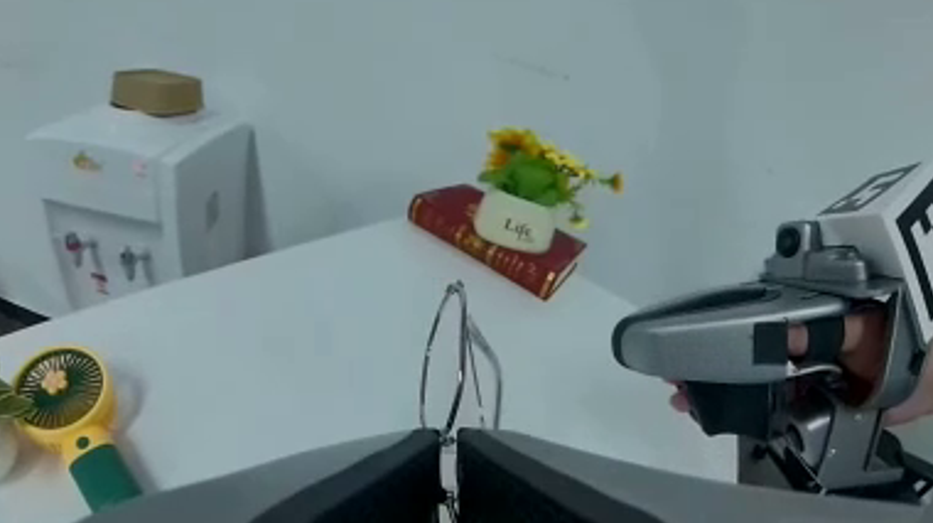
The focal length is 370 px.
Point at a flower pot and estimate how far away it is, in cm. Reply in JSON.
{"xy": [514, 222], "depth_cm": 54.0}
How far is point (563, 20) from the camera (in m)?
0.649
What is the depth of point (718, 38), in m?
0.667
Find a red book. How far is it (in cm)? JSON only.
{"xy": [443, 214], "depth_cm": 61.4}
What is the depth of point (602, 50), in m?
0.680
